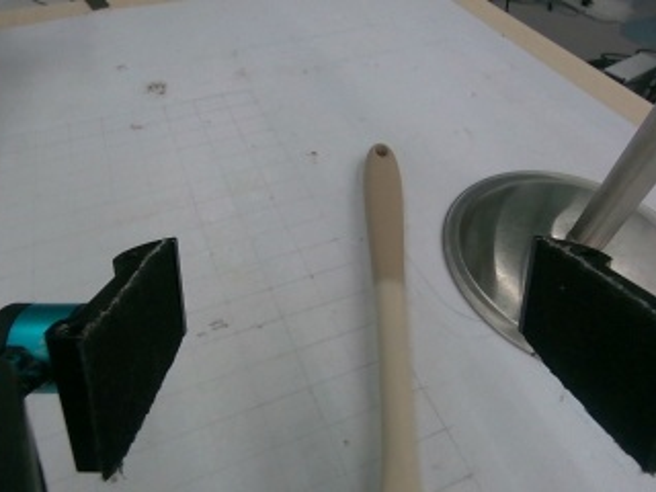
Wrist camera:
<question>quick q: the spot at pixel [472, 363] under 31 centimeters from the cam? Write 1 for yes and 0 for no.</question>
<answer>1</answer>
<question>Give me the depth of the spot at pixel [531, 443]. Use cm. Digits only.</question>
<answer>19.2</answer>
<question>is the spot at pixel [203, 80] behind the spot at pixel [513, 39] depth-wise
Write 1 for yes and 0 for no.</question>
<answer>0</answer>
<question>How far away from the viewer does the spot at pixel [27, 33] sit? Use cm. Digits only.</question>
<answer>42.7</answer>
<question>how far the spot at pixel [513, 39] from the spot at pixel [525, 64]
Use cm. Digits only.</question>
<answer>5.0</answer>
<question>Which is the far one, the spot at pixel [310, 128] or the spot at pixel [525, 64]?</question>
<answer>spot at pixel [525, 64]</answer>
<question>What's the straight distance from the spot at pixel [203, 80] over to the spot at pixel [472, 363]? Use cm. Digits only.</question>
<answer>30.8</answer>
